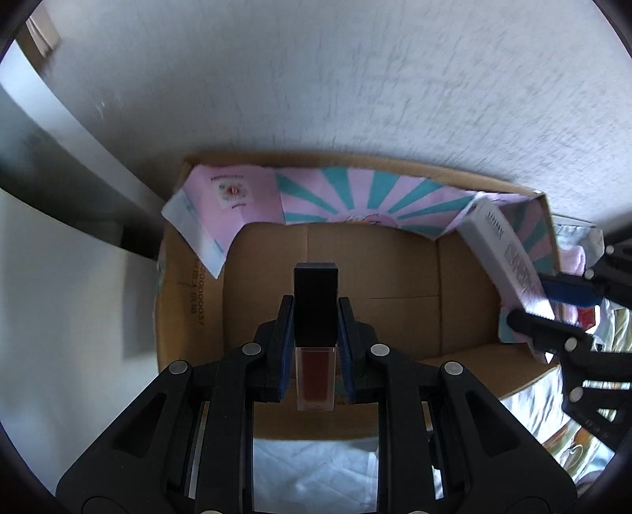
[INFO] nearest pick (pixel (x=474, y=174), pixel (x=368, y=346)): Pixel (x=368, y=346)
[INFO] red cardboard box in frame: No
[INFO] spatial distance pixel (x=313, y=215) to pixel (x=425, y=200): 4 inches
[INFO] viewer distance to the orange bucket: No orange bucket in this image
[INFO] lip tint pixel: (x=316, y=336)
